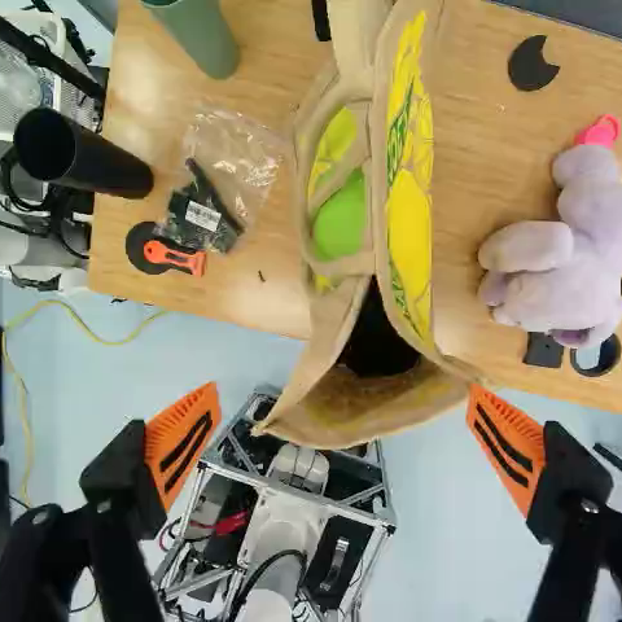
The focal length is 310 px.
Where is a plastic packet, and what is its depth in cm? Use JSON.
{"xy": [231, 152], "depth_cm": 52.3}
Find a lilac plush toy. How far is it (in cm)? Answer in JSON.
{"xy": [553, 277], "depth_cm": 39.2}
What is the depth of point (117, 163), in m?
0.45
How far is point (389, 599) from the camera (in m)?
1.53
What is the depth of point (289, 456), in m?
0.90
